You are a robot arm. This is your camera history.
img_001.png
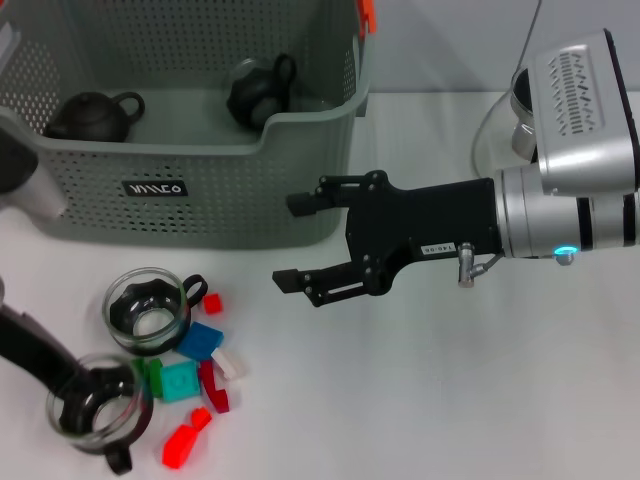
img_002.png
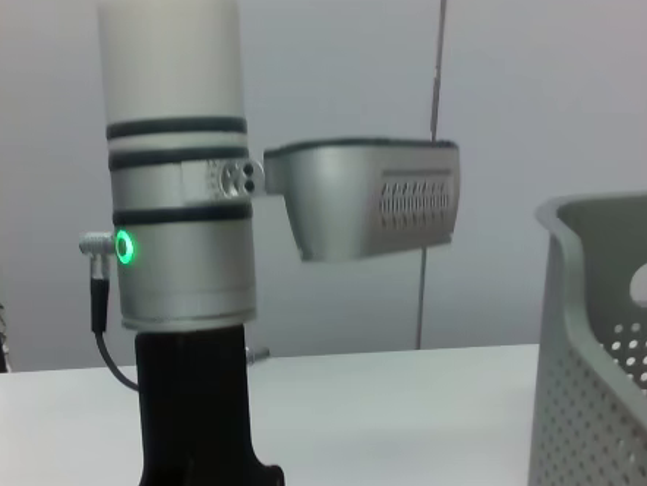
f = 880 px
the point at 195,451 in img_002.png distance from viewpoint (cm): 35.6
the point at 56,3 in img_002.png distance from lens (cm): 72.8
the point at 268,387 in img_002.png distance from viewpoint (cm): 66.1
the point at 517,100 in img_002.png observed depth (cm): 76.4
